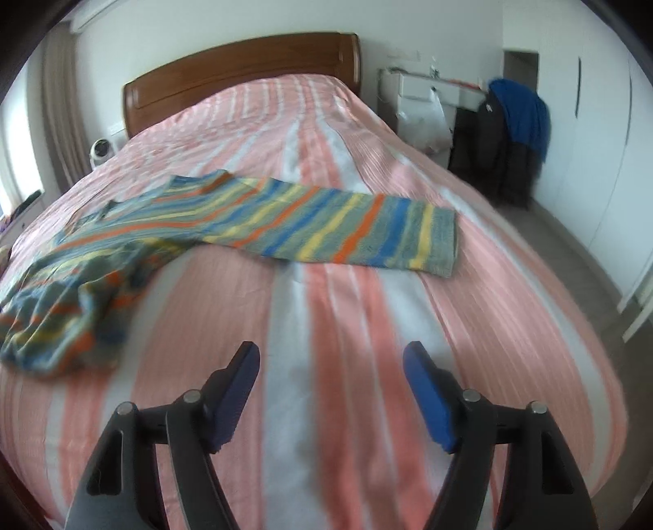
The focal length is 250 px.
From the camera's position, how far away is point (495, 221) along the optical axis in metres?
0.267

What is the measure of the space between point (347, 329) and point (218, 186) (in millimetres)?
289

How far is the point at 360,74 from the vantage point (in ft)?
4.228

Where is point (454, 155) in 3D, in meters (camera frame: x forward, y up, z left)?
(1.449, 0.867, -0.870)

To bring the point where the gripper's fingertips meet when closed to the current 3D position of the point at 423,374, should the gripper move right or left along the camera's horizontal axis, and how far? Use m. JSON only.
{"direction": "right", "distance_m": 0.035}

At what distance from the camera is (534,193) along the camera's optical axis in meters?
1.376

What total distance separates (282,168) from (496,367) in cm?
35.5

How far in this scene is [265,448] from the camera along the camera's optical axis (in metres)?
0.096

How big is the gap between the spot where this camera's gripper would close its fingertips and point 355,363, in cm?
1.6

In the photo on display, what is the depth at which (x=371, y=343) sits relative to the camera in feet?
0.460

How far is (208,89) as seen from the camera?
119.1 centimetres

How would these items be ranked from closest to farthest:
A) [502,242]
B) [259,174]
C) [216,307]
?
[216,307] < [502,242] < [259,174]

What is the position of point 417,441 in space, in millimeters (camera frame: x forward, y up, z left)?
(98, -78, -42)

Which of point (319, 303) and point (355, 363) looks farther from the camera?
point (319, 303)

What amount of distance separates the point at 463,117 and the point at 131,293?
6.085ft

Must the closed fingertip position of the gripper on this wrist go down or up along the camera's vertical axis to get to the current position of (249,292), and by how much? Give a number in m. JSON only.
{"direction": "up", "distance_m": 0.028}

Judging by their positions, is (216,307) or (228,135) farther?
(228,135)

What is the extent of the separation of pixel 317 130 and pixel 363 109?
76.7 centimetres

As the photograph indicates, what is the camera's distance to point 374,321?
0.150 meters

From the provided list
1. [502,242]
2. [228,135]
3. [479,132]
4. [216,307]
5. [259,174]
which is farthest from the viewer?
[479,132]

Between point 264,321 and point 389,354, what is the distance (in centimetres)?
7.9

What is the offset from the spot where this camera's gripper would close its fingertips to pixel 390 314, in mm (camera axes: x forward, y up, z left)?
(22, 15, -36)

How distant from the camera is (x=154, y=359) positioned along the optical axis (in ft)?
0.415

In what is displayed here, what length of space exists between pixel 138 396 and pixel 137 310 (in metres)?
0.076

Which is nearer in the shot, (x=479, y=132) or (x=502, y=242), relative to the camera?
(x=502, y=242)

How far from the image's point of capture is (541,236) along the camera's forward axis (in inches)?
46.32

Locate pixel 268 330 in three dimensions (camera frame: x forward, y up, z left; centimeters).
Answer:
(14.9, -3.1, 3.8)
